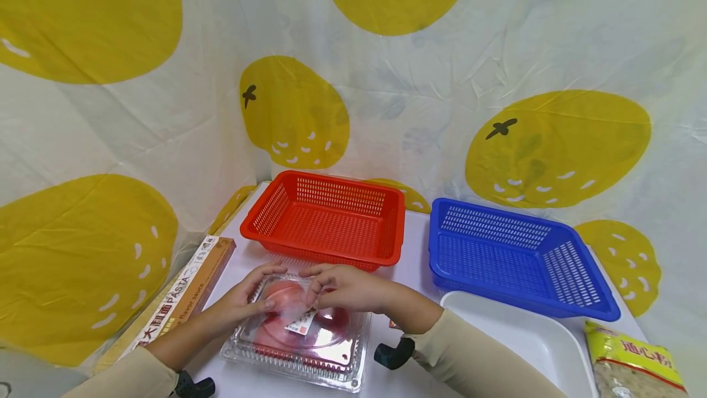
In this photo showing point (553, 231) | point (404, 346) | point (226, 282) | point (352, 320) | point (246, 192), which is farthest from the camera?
point (246, 192)

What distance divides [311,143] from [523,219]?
60.2 centimetres

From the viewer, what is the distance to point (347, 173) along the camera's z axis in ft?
2.426

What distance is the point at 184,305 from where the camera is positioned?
493mm

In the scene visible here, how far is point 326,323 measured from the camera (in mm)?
438

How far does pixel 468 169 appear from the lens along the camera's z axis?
25.15 inches

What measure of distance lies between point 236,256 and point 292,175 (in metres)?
0.279

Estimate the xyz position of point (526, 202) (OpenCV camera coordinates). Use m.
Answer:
(0.459, 0.011, 0.666)

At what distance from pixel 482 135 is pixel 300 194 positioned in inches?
19.46

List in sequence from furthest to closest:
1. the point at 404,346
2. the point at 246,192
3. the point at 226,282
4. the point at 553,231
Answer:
the point at 246,192
the point at 553,231
the point at 226,282
the point at 404,346

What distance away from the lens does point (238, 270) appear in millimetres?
598

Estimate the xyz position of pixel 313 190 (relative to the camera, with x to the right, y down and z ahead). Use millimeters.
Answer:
(-101, -24, 763)

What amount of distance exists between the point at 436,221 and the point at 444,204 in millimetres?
92

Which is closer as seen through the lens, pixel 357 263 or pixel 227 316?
pixel 227 316

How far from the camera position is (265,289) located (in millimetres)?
470

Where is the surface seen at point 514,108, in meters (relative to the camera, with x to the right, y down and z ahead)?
(0.338, -0.200, 0.524)

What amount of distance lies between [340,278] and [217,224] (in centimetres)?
43.5

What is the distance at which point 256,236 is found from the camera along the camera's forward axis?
0.548 meters

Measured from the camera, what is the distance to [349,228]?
2.345 ft

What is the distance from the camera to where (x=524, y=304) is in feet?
1.678

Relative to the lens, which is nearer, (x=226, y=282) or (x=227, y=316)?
(x=227, y=316)

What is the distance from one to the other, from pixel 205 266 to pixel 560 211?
0.863m
